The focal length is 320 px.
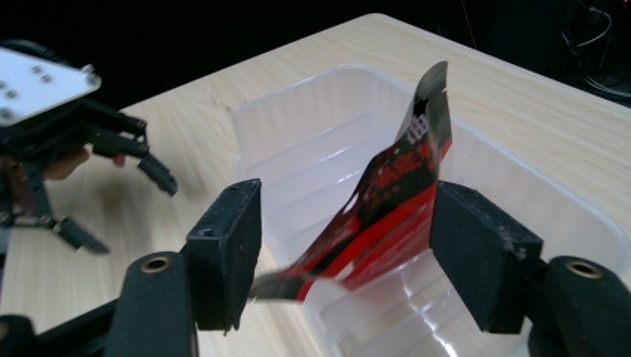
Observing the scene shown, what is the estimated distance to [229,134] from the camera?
394mm

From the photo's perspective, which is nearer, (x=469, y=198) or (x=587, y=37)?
(x=469, y=198)

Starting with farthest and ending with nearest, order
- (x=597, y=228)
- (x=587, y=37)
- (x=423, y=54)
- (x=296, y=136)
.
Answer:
(x=587, y=37) → (x=423, y=54) → (x=296, y=136) → (x=597, y=228)

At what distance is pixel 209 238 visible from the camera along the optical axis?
67 millimetres

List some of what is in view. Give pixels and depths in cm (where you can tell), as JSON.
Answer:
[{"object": "packet", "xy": [387, 194]}, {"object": "container", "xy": [313, 140], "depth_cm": 27.1}]

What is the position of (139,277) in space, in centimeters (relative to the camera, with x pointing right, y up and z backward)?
(-3.3, -1.8, -6.0)

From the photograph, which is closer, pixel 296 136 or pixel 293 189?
pixel 293 189

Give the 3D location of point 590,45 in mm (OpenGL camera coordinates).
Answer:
(1147, 559, -1335)

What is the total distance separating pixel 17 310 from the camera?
0.266 m

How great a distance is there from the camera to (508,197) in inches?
7.82

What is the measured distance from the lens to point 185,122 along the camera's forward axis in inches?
16.79

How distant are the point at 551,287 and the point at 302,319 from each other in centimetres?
19.4

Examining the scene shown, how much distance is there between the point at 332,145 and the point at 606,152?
0.858ft

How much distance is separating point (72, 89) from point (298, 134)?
6.75 inches

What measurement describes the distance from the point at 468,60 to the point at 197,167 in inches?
15.16

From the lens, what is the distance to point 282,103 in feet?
0.907

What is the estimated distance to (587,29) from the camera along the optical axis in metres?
1.312

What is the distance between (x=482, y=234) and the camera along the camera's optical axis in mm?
76
